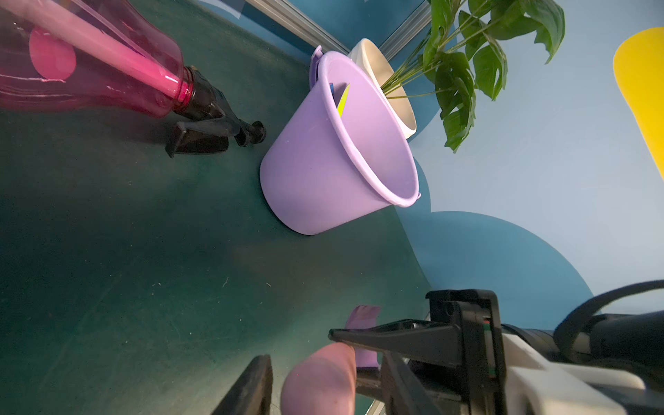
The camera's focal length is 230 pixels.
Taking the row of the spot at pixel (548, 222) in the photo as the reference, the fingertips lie below it.
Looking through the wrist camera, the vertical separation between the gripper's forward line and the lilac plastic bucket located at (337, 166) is 2.6 centimetres up.
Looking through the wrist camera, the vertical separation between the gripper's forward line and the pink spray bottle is 11.7 centimetres up.
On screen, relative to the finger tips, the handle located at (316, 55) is higher.
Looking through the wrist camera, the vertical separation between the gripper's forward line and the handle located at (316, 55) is 13.2 centimetres up.
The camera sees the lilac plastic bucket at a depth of 25.7 centimetres.
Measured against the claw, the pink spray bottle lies left.
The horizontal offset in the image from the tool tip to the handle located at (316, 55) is 1.3 centimetres to the left.
